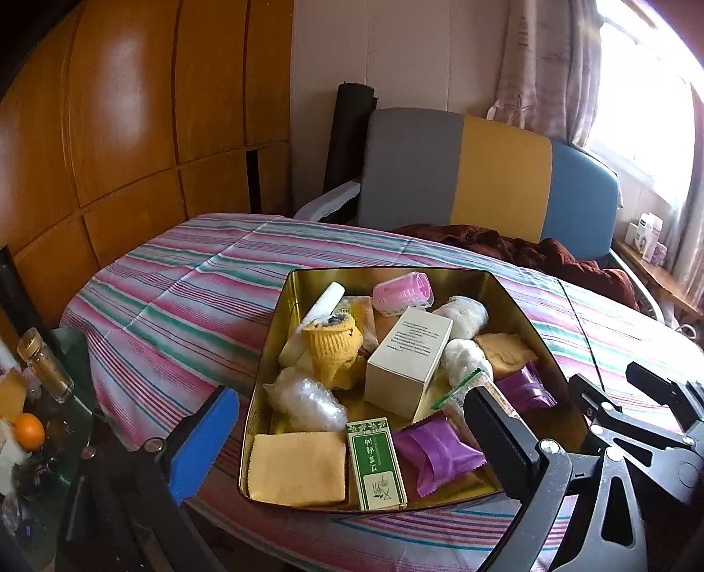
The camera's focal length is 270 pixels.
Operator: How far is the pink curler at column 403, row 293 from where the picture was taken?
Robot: Roughly 29.8 centimetres.
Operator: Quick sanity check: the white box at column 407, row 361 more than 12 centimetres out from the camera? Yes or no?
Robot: yes
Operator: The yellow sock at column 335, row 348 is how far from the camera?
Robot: About 21.3 centimetres from the camera.
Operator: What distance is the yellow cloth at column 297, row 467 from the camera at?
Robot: Roughly 15.6 centimetres.
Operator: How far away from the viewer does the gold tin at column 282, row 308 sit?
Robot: Maybe 28.9 centimetres.
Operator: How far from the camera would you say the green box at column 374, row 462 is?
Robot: It's about 16.2 centimetres away.
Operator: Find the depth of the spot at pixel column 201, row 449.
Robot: Estimated at 7.2 centimetres.
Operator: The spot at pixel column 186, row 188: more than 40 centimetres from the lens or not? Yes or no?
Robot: yes
